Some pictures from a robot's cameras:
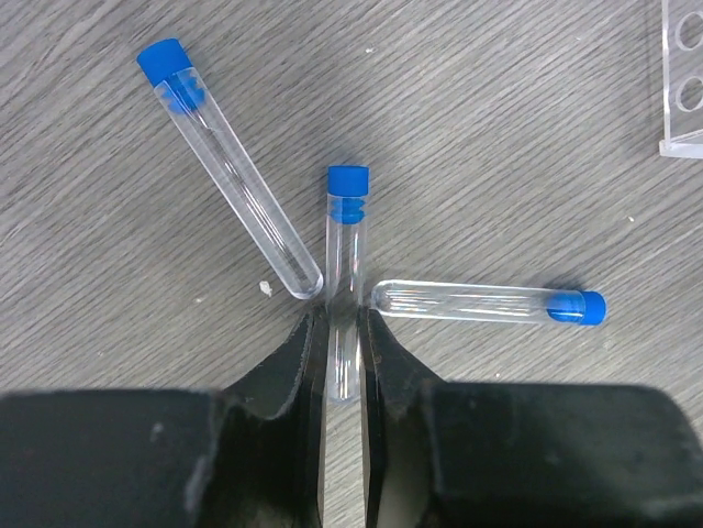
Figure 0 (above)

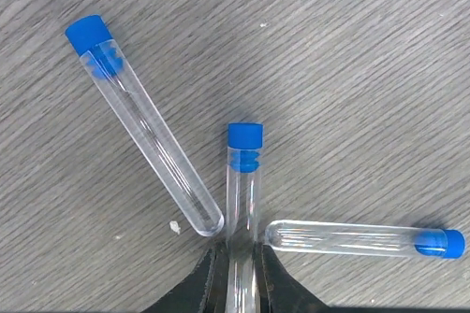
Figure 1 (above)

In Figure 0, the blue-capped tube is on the left.
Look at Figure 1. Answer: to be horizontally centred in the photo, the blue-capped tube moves right.
